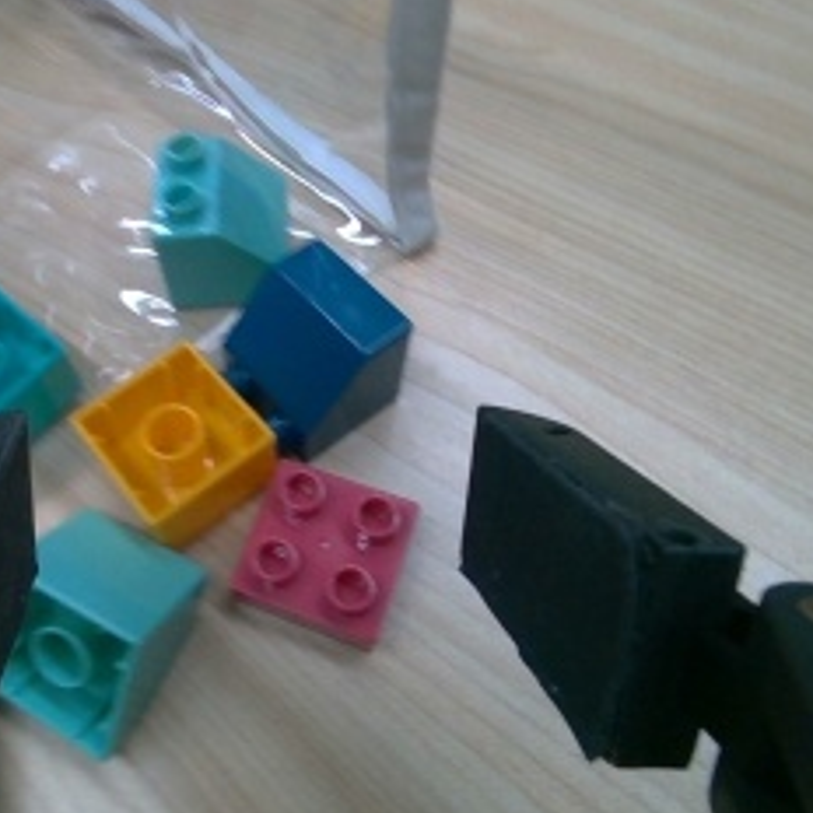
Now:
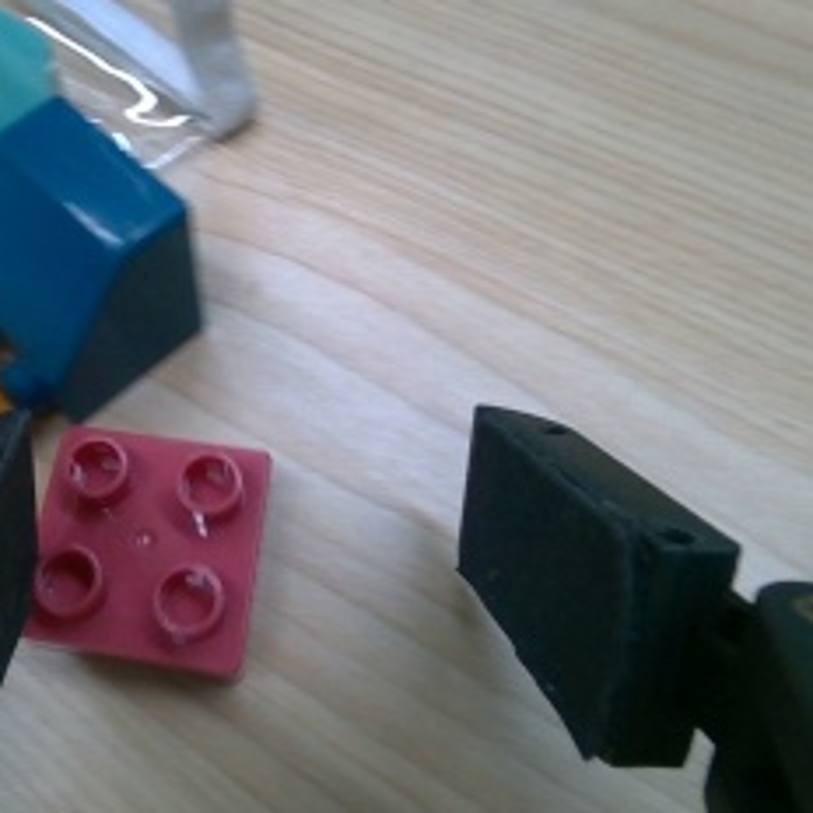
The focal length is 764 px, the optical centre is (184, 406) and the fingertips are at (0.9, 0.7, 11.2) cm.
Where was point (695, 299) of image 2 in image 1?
[769, 401]
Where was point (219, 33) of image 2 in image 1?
[419, 186]
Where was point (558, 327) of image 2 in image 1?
[663, 416]
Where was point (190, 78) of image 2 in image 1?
[391, 214]
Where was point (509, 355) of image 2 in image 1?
[624, 434]
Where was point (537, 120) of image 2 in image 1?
[653, 255]
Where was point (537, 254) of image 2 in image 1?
[648, 359]
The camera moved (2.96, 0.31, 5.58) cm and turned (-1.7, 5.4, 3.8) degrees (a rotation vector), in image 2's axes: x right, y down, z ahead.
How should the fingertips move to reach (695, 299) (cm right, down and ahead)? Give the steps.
In image 1: (769, 401)
Lens distortion: small
With the camera's turn undone = (769, 401) rotated by (1.7, -5.4, -3.8) degrees = (661, 345)
Parallax in y = 345 − 299 = 46 px
Pixels from centre = 345 − 406 = -61 px
Depth = (focal length × move down − pixels from centre × move ahead) / parallax = (764 × 0.31 − (-61) × 5.58) / 46 = (236.84 − (-340.38)) / 46 = 577.22 / 46 = 12.5 cm
Right of the camera = (x − centre x) × depth / focal length = (695 − 184) × 12.5 / 764 = 8.4 cm
Down from the camera = (y − centre y) × depth / focal length = (299 − 406) × 12.5 / 764 = -1.8 cm
From the fingertips = (right, down, depth) − fingertips = (8.4, -1.8, 12.5) − (0.9, 0.7, 11.2) = (7.5, -2.5, 1.3) cm
Between the fingers? no
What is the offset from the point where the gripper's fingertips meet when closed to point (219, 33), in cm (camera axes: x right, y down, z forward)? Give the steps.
In image 1: (419, 186)
Lens distortion: small
With the camera's turn undone = (419, 186) rotated by (1.7, -5.4, -3.8) degrees = (329, 154)
Parallax in y = 154 − 33 = 121 px
Pixels from centre = 154 − 406 = -252 px
Depth = (focal length × move down − pixels from centre × move ahead) / parallax = (764 × 0.31 − (-252) × 5.58) / 121 = (236.84 − (-1406.16)) / 121 = 1643 / 121 = 13.6 cm
Right of the camera = (x − centre x) × depth / focal length = (219 − 184) × 13.6 / 764 = 0.6 cm
Down from the camera = (y − centre y) × depth / focal length = (33 − 406) × 13.6 / 764 = -6.6 cm
From the fingertips = (right, down, depth) − fingertips = (0.6, -6.6, 13.6) − (0.9, 0.7, 11.2) = (-0.3, -7.3, 2.4) cm
Between the fingers? no
